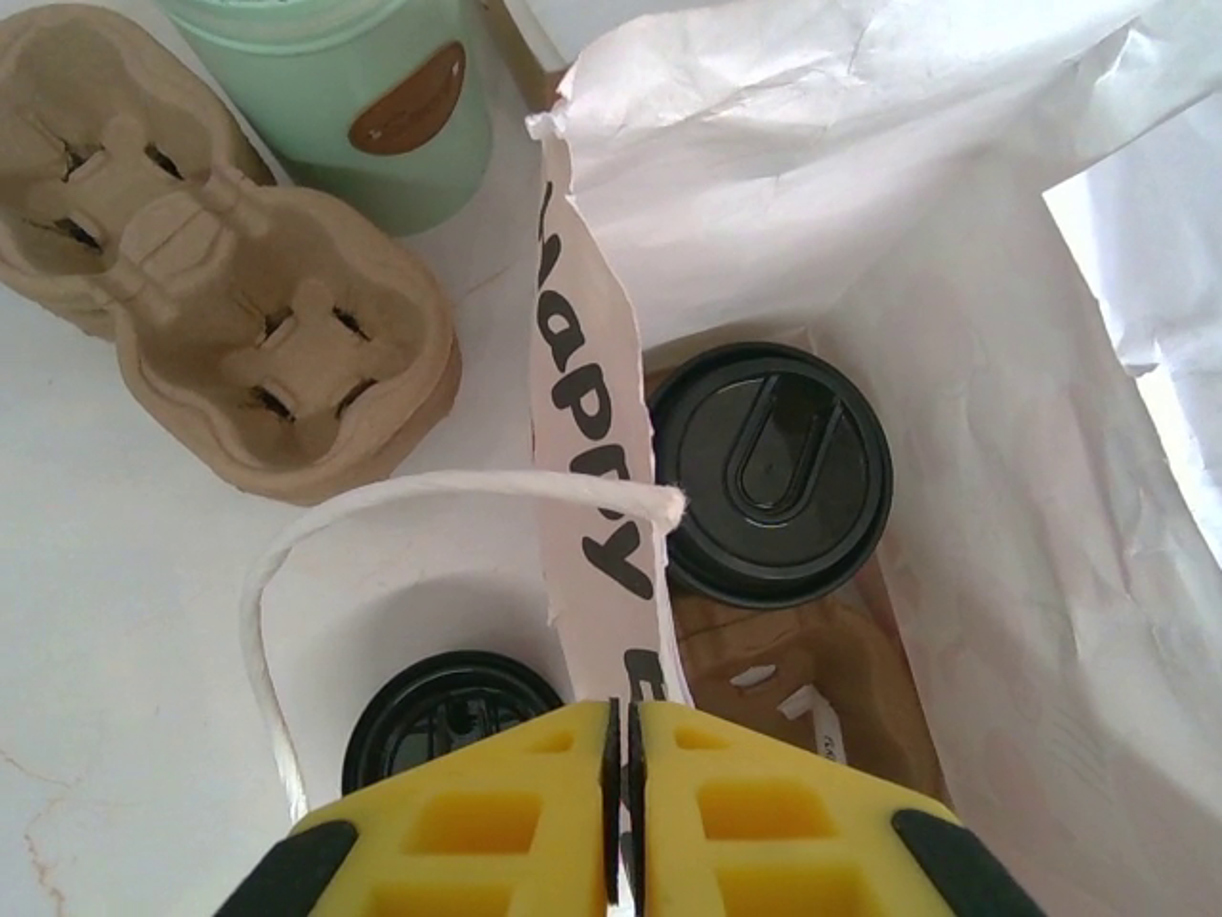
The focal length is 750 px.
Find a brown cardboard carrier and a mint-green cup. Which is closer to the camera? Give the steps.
Brown cardboard carrier: pixel (277, 333), depth ≈ 31.1 cm
Mint-green cup: pixel (316, 71), depth ≈ 25.4 cm
Comparison: 25.4 < 31.1
Closer: mint-green cup
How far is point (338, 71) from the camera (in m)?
0.257
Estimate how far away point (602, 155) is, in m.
0.123
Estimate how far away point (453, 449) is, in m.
0.361
